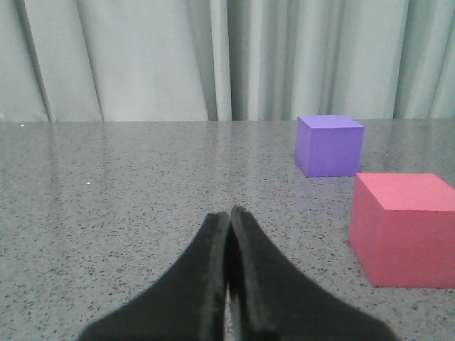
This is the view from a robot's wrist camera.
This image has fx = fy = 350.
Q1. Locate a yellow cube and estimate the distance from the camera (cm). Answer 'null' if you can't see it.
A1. null

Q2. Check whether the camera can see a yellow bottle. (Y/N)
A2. N

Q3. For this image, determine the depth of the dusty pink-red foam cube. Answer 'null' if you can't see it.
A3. 21.9cm

